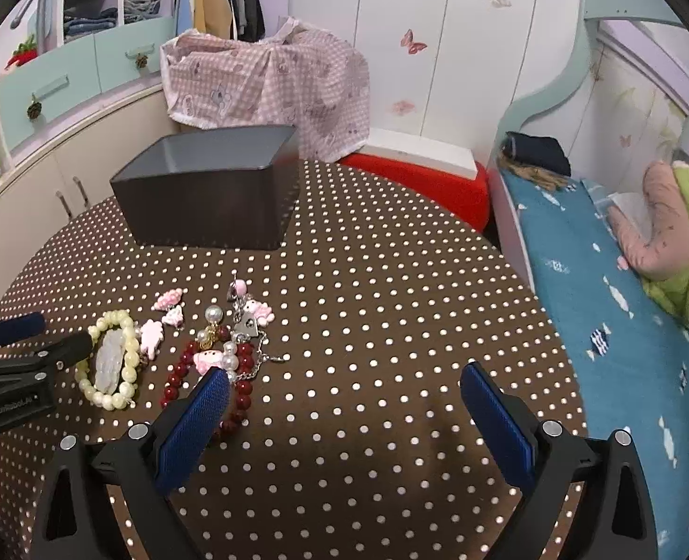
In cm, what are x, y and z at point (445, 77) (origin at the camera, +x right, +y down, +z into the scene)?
(48.6, -97.5, 108.4)

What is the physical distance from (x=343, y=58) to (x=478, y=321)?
1184 millimetres

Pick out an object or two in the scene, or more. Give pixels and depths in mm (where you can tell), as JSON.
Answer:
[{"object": "red stool", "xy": [432, 184], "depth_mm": 1168}, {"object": "pink checked cloth", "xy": [272, 81], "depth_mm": 647}, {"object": "dark grey box", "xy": [206, 198], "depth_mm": 181}, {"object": "blue sheet", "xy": [606, 283]}, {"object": "pale yellow-green bead bracelet", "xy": [131, 348]}, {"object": "dark red bead bracelet", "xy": [178, 377]}]

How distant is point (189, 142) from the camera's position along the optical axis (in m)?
0.209

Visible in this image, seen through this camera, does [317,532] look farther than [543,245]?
No

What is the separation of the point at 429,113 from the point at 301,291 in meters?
1.430

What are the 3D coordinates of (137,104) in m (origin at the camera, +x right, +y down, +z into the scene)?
(-0.671, -0.583, 0.637)

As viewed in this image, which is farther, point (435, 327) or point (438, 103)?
point (438, 103)

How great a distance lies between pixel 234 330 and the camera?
0.164m

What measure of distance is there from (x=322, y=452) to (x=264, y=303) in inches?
3.78

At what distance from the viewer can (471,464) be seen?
117 mm

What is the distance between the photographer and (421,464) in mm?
119

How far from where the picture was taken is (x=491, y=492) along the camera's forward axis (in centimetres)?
10.5

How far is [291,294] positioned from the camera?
188mm

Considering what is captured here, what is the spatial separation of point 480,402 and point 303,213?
0.687 feet

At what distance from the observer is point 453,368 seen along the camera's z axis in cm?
15.7

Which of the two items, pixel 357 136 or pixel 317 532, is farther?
pixel 357 136

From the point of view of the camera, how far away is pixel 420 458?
4.76 inches
